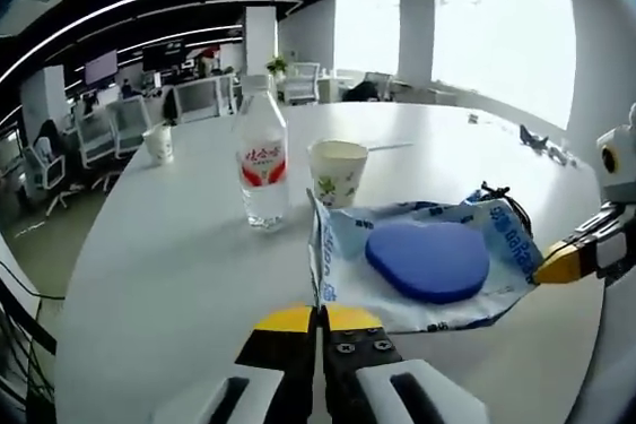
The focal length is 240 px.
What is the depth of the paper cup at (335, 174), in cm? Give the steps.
True size ≈ 6.1 cm
Edges: (311, 174), (362, 174)
Size in the image = 362 − 311 = 51 px
Depth = focal length × true size ÷ size in the image = 240 × 6.1 ÷ 51 = 28.7 cm
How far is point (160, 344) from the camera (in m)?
0.151
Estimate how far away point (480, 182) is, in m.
0.400
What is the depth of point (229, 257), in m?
0.246
